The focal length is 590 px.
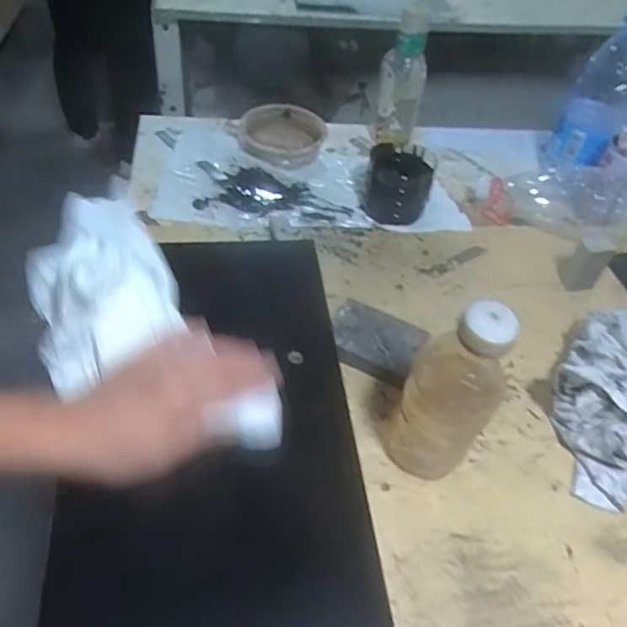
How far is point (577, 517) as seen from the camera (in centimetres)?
54.4

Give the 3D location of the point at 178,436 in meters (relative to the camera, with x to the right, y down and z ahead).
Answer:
(-0.095, 0.086, 0.416)

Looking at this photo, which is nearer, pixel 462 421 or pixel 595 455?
pixel 462 421

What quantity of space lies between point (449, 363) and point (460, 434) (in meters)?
0.067

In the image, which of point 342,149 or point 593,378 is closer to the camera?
point 593,378

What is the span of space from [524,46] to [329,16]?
774 mm

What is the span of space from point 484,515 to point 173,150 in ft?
2.158

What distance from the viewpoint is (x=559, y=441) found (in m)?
0.597

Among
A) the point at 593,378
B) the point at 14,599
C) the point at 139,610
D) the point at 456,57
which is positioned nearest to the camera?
the point at 139,610

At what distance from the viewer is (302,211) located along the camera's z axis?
0.810m

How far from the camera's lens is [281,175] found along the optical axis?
2.798 feet

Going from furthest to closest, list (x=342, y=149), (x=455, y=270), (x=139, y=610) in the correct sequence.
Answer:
(x=342, y=149) → (x=455, y=270) → (x=139, y=610)

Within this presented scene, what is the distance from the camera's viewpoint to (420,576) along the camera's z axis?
0.499 metres

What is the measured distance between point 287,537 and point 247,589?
0.048m

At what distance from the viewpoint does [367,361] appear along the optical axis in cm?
61.5

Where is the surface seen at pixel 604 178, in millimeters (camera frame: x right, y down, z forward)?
(380, -176, 771)

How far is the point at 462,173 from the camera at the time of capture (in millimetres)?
930

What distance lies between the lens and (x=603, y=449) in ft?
1.827

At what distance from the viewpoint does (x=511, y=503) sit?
0.547 metres

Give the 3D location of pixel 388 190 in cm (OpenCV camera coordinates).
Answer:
(9.9, -16.3, 78.5)

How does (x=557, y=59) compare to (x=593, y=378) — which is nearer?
(x=593, y=378)

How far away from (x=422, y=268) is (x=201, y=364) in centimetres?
38.4

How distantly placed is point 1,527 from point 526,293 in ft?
4.069
